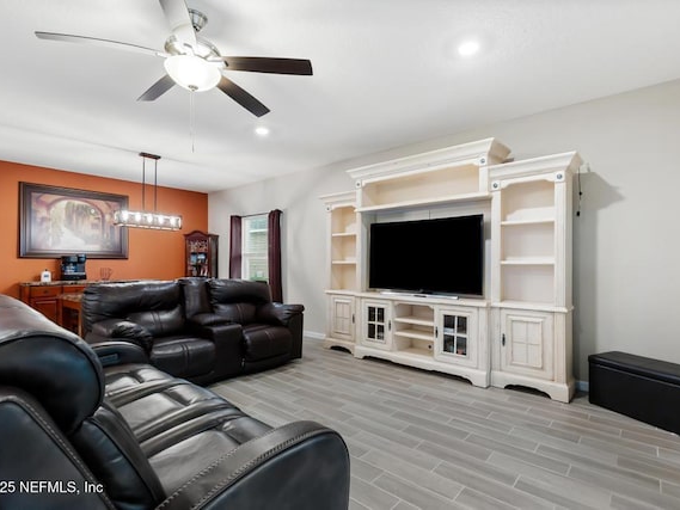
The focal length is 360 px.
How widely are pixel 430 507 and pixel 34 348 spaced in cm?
183

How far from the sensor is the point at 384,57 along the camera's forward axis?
8.75 ft

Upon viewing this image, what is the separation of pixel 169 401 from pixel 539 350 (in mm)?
2994

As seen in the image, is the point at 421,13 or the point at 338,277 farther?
the point at 338,277

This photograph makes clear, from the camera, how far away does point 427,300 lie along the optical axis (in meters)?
3.87

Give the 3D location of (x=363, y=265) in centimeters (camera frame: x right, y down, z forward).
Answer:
(32, 14, 462)

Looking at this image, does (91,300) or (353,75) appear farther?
(91,300)

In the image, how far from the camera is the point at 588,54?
8.39ft

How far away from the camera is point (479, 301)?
11.5 ft

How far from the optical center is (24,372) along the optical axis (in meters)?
0.73

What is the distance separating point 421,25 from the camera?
7.53 ft

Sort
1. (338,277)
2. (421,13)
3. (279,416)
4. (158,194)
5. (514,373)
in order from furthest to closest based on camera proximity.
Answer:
(158,194)
(338,277)
(514,373)
(279,416)
(421,13)

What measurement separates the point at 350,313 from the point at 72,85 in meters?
3.68

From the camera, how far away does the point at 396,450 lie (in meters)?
2.29

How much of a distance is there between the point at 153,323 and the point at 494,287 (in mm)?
3482

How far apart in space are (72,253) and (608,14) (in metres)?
7.37

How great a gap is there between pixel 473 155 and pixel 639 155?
54.4 inches

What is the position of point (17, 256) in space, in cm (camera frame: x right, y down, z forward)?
(-486, 2, 554)

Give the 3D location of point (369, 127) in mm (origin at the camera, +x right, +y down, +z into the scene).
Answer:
(347, -1458, 4057)

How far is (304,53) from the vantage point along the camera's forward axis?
8.65ft

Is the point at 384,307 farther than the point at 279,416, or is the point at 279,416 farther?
the point at 384,307

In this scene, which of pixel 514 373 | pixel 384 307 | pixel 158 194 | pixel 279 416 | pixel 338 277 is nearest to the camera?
pixel 279 416

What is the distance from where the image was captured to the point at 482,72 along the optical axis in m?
2.82
